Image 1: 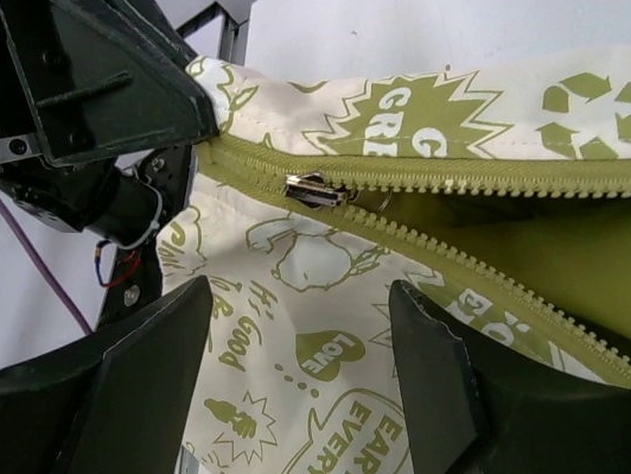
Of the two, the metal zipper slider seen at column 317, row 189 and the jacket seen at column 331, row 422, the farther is the jacket.
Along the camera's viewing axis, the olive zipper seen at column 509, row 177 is 0.123 metres out.
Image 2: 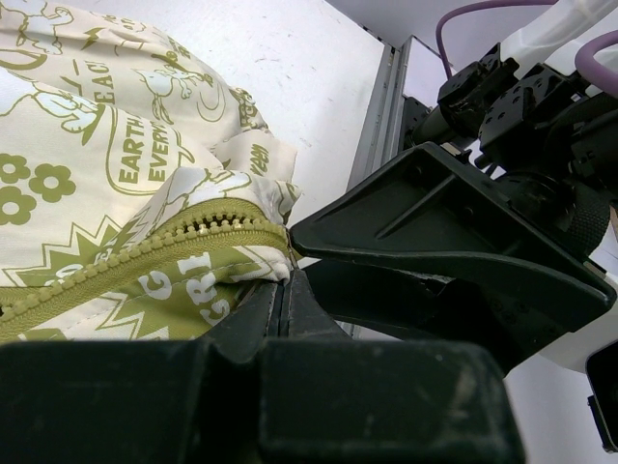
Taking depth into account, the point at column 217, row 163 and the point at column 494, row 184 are 0.146 metres apart.
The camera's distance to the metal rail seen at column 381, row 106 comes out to 0.518 metres.
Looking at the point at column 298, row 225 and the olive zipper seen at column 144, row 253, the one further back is the point at column 298, row 225.
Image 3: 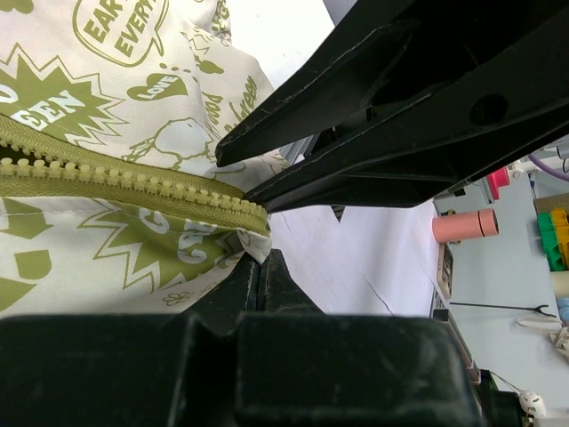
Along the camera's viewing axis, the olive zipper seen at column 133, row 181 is 0.113 metres out.
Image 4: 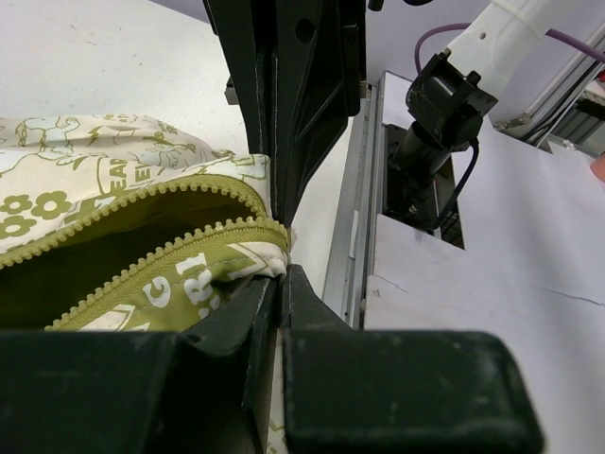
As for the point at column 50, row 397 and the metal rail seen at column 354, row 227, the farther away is the metal rail seen at column 354, row 227.
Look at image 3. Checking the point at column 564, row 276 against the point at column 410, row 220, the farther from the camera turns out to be the point at column 564, row 276.
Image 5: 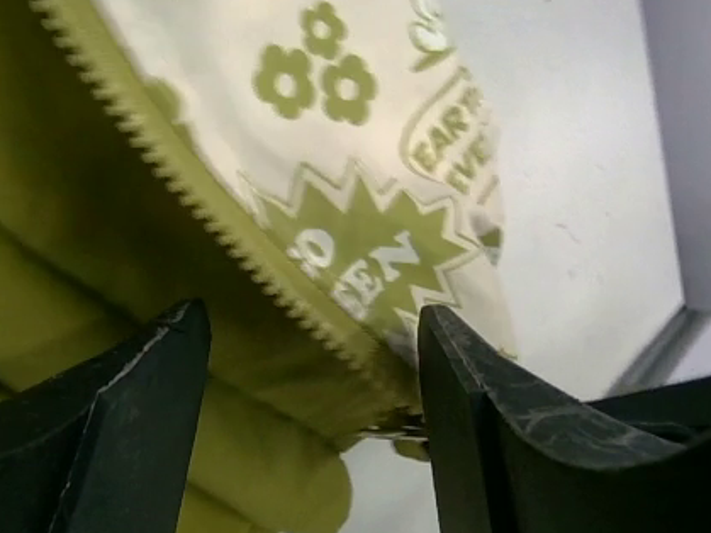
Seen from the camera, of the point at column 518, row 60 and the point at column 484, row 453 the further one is the point at column 518, row 60.
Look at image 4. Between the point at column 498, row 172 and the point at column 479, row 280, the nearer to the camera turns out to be the point at column 479, row 280.
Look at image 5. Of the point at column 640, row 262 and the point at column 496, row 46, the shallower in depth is the point at column 496, row 46.
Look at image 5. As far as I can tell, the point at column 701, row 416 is 0.191 metres from the camera.
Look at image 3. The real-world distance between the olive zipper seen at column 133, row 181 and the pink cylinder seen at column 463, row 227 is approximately 0.837 metres.
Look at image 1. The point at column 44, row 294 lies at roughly 0.537 metres from the camera.
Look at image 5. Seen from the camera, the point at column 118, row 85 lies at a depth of 0.120 metres.
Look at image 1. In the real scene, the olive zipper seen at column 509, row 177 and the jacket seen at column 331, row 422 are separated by 0.120 metres, point to point.
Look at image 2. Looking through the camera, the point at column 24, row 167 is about 0.160 metres away.
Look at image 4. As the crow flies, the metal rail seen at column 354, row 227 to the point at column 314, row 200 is 0.055 metres.
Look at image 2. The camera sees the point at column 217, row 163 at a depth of 0.217 metres.
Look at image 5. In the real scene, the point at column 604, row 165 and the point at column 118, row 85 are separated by 0.460 metres, point to point.
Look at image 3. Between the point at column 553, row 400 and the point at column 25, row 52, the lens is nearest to the point at column 25, row 52.
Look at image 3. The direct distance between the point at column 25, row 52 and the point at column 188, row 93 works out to 0.062 metres.
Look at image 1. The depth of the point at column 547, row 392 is 0.062 metres.
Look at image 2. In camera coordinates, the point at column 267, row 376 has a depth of 0.034 metres.
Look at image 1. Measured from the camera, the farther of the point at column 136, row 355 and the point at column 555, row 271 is the point at column 555, row 271.
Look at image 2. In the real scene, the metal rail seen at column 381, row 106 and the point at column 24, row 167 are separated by 0.449 metres, point to point.
